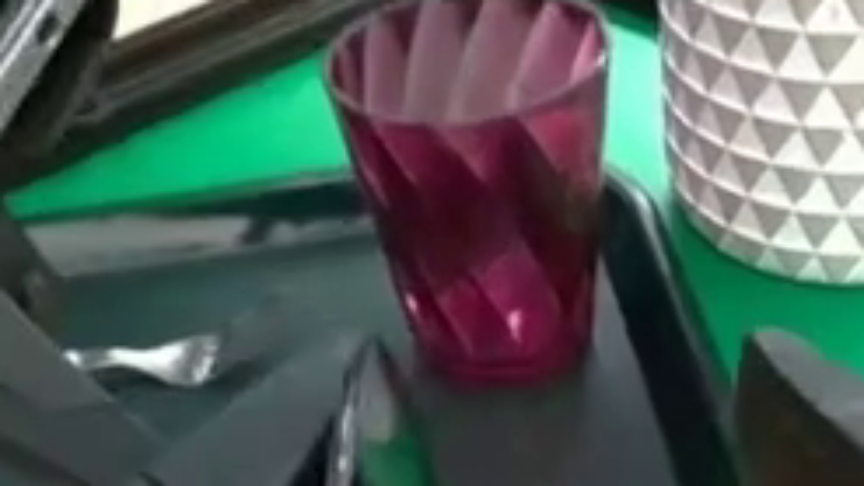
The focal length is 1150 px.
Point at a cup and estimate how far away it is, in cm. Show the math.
Pixel: (470, 68)
Opposite edges: (362, 187), (599, 187)
Span in pixels = 599 − 362 = 237 px
Physical span ≈ 7.3 cm
Depth = focal length × physical span ÷ span in pixels = 1150 × 7.3 ÷ 237 = 35.4 cm
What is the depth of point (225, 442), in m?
0.081
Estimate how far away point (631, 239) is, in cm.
41.9
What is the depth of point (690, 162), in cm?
42.3
